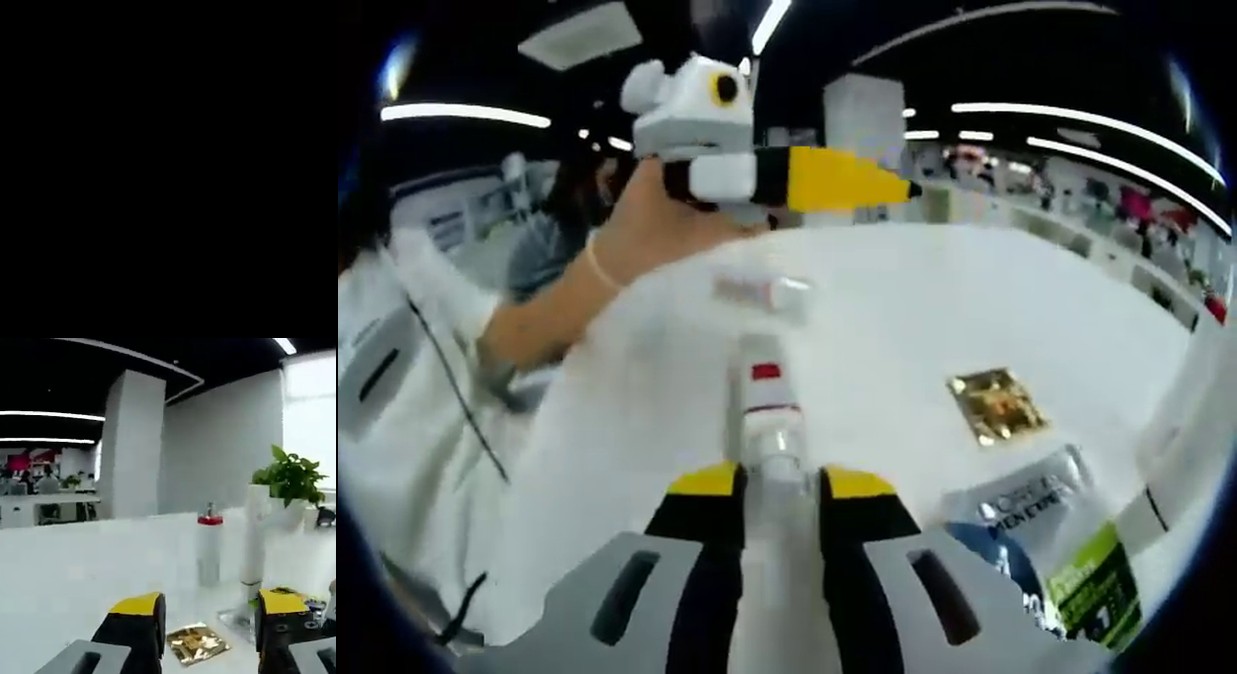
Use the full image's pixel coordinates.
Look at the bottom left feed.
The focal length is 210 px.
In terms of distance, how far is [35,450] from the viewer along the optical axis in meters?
4.209

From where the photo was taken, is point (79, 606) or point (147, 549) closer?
point (79, 606)

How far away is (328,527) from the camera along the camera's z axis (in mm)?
781

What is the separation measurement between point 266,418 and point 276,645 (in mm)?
2824

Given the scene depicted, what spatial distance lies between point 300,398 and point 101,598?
275.1 centimetres

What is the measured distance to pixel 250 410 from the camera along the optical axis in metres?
2.503

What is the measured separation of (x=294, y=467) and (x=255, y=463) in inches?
72.34

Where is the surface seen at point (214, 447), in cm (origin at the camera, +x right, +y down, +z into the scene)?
(69.5, -91.0, 309.2)

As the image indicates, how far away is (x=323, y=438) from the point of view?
1.777m

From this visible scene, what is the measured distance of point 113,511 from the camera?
9.128 ft

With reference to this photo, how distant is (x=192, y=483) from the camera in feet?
11.582

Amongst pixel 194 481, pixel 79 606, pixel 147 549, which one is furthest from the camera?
pixel 194 481

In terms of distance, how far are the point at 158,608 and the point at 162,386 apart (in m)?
3.394

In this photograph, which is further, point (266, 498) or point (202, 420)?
point (202, 420)

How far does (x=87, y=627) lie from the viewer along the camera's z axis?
244 mm

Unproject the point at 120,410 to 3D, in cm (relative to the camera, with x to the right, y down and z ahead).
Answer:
(-70.3, -129.0, 263.3)

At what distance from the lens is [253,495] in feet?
0.944

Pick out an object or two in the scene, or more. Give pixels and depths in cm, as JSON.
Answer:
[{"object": "gold sachet", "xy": [198, 642], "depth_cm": 22.0}, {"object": "red-capped bottle", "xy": [210, 551], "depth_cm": 36.4}]
